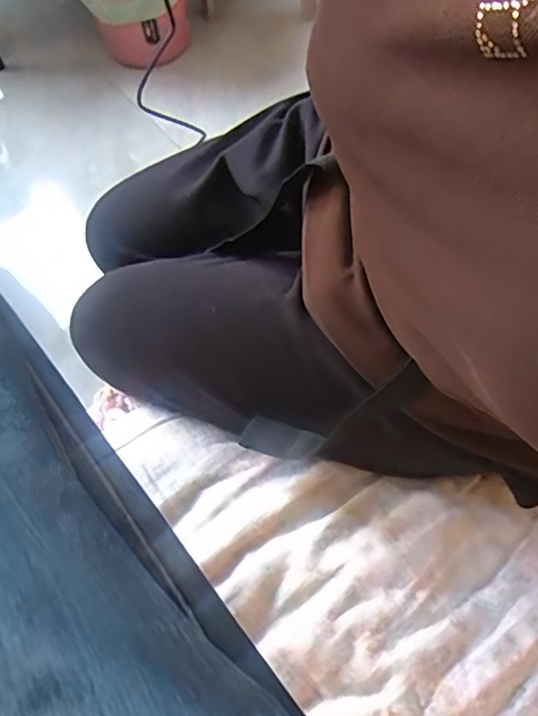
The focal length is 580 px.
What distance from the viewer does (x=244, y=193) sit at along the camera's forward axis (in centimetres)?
52.4

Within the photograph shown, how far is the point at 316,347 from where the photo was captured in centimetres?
45.9

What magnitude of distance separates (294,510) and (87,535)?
280 millimetres

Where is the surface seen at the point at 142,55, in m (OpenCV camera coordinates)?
(-0.284, -0.679, 1.269)

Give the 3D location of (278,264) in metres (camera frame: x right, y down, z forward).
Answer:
(0.008, -0.085, 0.519)

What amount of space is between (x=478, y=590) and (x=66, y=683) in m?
0.336

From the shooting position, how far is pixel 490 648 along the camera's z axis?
42.2 cm

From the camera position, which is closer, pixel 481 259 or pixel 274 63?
pixel 481 259

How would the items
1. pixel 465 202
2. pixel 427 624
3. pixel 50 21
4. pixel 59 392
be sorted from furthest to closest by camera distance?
pixel 50 21, pixel 427 624, pixel 59 392, pixel 465 202

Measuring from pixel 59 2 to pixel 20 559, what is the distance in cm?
153.5

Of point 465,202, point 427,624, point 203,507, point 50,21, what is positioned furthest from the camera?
point 50,21

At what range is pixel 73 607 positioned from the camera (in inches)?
8.81

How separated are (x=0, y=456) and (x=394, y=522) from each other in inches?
13.01

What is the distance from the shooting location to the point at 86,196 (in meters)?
1.274

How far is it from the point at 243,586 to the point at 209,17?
124.4 cm

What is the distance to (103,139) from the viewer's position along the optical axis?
126.8 centimetres

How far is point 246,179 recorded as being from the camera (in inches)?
20.50

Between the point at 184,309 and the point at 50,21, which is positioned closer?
the point at 184,309

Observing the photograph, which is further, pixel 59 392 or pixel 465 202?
pixel 59 392

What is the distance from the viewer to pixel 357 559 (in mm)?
446

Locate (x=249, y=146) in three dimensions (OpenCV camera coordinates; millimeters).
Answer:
(-18, -199, 534)

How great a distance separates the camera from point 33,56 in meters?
1.305

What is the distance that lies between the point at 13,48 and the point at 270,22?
1.929 ft
